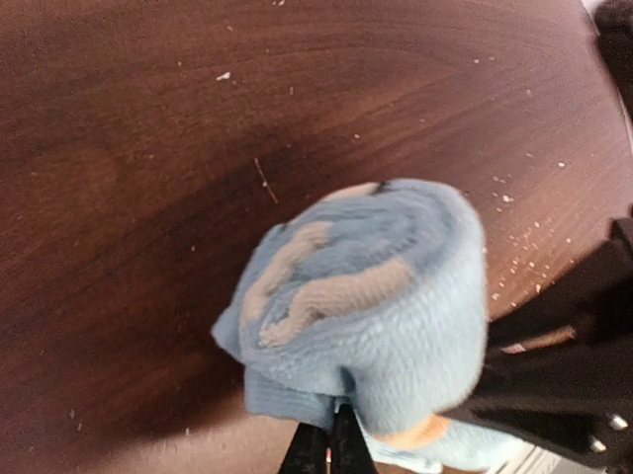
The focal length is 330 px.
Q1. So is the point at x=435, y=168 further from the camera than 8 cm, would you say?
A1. Yes.

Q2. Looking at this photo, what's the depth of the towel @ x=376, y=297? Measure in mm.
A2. Looks like 73 mm.

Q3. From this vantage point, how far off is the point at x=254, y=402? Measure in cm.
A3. Depth: 8.3 cm.

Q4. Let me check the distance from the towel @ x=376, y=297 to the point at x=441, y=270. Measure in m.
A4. approx 0.016 m

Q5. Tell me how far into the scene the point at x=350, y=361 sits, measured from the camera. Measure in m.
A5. I'd say 0.072 m.

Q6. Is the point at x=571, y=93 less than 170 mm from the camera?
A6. No.

